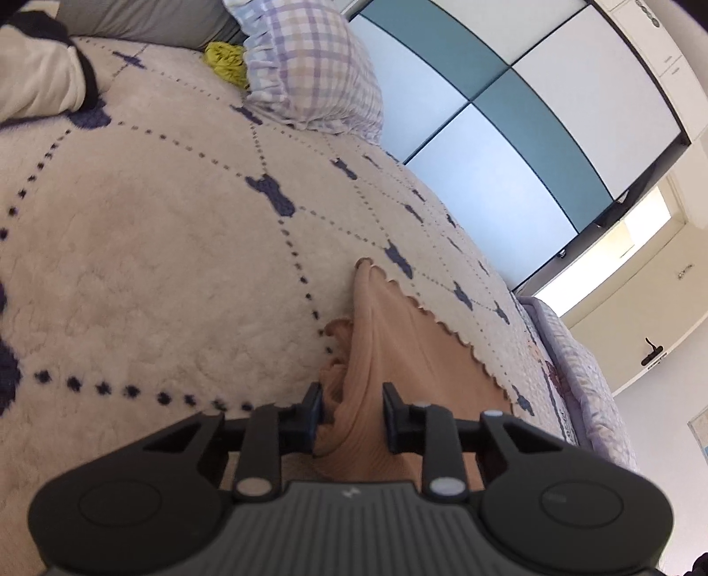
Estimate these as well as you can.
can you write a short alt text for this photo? a black gripper holds a piece of brownish-pink cloth over a patterned bed.
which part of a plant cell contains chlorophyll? the chloroplasts
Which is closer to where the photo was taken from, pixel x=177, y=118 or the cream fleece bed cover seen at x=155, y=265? cream fleece bed cover seen at x=155, y=265
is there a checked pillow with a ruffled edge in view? yes, there is
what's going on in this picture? a black two-fingered gripper is pinching a soft cloth with a wavy edge on a bed, with pillows, a wardrobe and an open door in the background.
